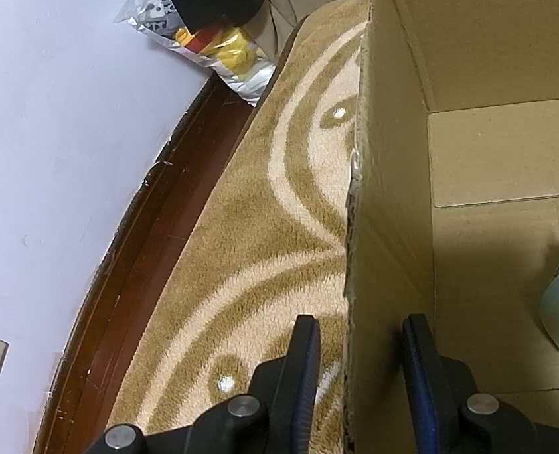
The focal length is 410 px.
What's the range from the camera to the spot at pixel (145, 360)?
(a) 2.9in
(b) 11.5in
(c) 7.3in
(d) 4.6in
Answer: b
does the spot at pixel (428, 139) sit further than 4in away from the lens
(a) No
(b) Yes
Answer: b
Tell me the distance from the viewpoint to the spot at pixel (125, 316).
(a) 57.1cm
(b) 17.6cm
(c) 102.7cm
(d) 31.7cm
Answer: c
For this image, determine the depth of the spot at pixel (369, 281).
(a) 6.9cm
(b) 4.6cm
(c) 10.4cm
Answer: c
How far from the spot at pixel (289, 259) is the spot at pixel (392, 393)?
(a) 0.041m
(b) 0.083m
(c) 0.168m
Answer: c
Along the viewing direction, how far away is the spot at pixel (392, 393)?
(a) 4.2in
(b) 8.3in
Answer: a
